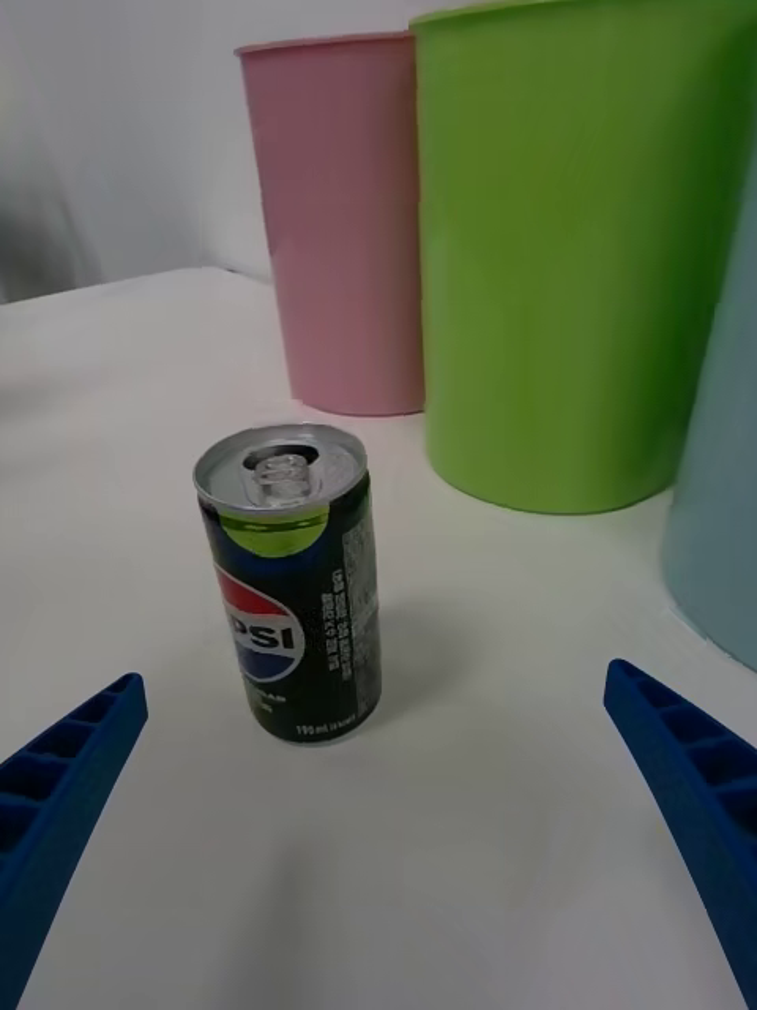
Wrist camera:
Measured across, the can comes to 5 cm.
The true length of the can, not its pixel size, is 11 cm.
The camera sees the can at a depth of 18 cm.
